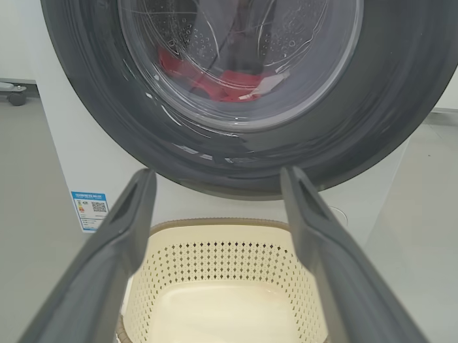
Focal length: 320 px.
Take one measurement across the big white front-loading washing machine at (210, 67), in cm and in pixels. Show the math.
Actual size ≈ 50.6 cm
Edge pixels: (34, 67), (455, 67)
Size in the image = 455 - 34 = 421 px
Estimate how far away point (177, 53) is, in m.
0.453
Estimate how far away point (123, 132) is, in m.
0.445
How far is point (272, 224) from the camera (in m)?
0.500
